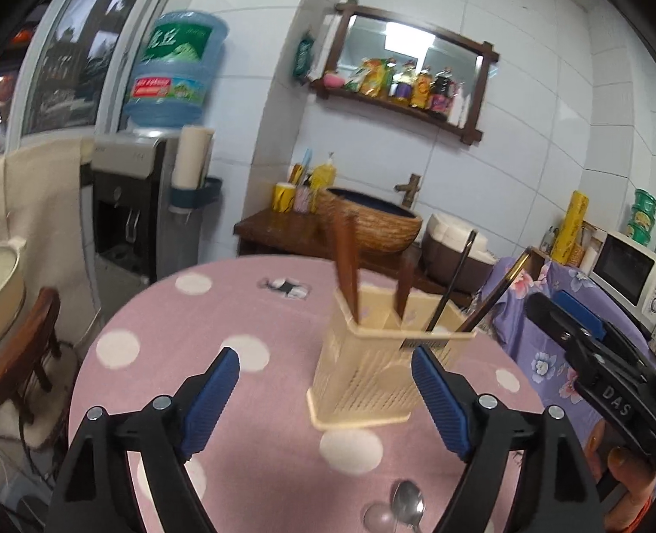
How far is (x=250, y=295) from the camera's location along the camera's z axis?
18.21 inches

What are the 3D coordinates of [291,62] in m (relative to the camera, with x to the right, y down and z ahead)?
(-0.123, -0.708, 0.702)

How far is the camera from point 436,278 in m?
0.753

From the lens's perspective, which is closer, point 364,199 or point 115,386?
point 115,386

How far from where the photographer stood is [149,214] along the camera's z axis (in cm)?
57.4

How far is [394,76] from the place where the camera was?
0.858m

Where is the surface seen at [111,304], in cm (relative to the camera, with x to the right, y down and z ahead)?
(-79.0, 12.7, 71.4)

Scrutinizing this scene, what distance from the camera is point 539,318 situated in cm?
11.8

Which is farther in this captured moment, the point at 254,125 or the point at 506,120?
the point at 506,120

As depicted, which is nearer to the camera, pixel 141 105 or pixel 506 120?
pixel 141 105

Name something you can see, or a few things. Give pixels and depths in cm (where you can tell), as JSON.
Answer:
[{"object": "cream slotted utensil holder", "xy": [363, 367], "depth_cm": 21.3}, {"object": "pink dotted round table", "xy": [260, 419], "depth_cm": 24.8}, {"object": "clear spoon", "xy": [377, 518]}, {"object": "metal spoon", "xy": [409, 503]}]

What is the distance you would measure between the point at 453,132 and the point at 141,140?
3.719 feet

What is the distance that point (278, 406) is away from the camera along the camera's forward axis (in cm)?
27.1

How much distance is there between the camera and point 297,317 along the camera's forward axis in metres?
0.443

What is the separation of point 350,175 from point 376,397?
102.2cm

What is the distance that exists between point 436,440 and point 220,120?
97.5 cm

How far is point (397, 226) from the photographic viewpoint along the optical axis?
2.498 feet

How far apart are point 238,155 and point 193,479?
32.86 inches
